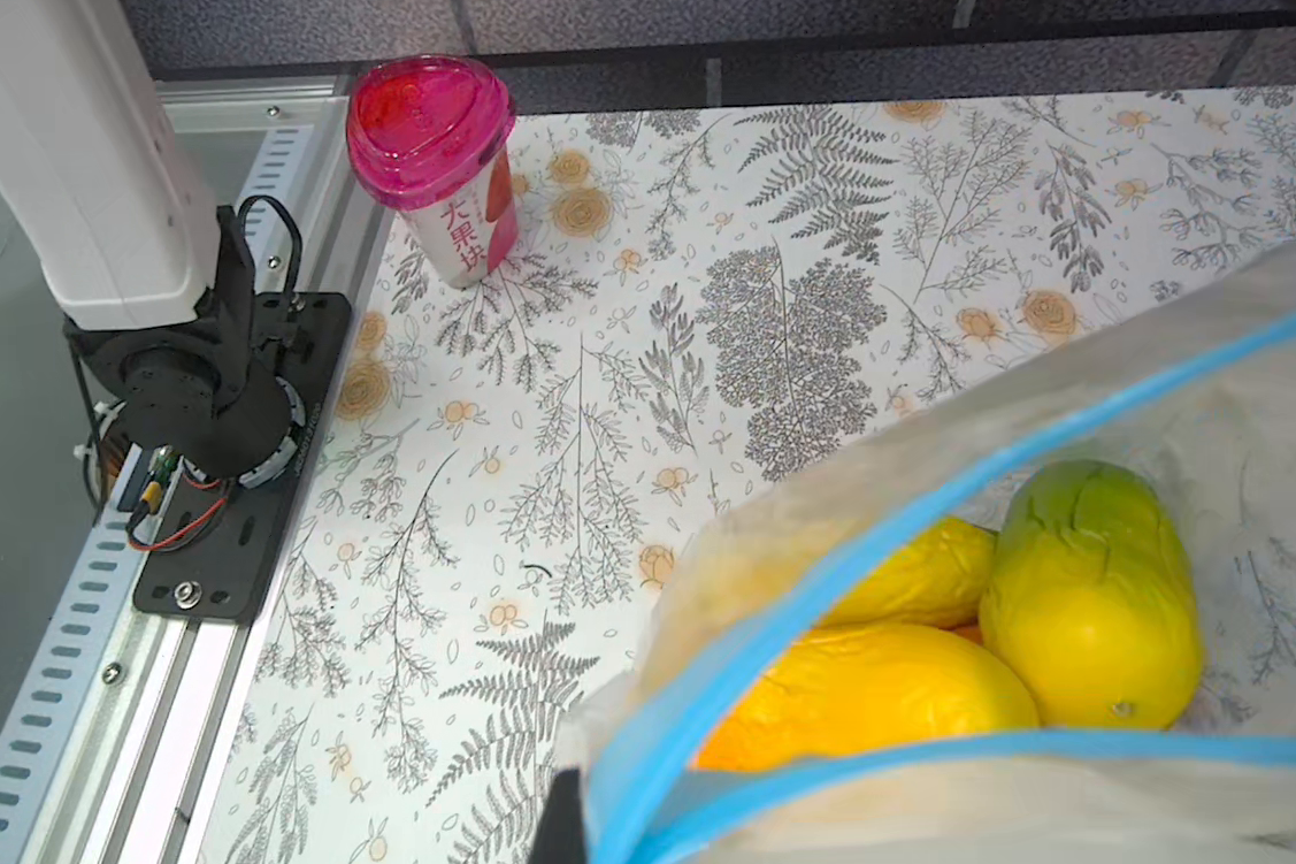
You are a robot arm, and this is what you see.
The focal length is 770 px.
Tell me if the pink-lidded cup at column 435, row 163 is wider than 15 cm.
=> no
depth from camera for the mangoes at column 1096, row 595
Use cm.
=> It's roughly 25.8 cm from the lens.
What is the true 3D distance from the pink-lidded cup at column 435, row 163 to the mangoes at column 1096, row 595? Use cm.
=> I get 33.9 cm.
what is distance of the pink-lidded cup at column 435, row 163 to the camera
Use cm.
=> It's roughly 41.0 cm from the lens.
